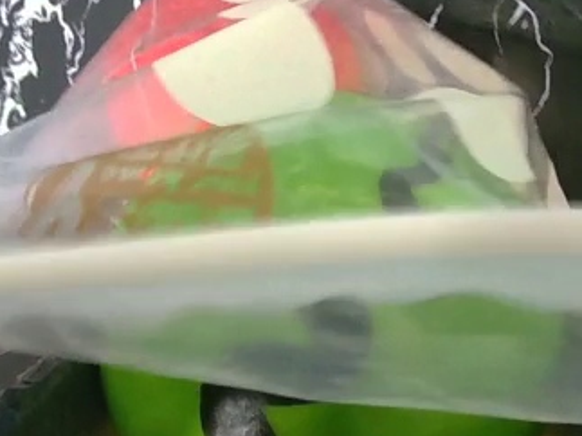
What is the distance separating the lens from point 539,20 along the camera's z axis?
244mm

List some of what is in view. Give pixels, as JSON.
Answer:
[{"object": "whitish zip strip", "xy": [483, 245]}]

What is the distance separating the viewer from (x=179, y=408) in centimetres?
10.7

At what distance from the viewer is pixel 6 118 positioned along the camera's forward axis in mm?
412

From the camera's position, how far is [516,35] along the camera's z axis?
0.25 metres
